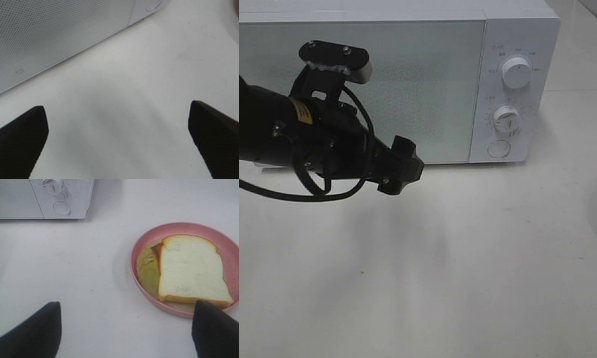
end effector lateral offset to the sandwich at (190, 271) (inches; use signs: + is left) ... -4
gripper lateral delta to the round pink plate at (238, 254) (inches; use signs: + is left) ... -8
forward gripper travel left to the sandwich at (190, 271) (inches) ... 9
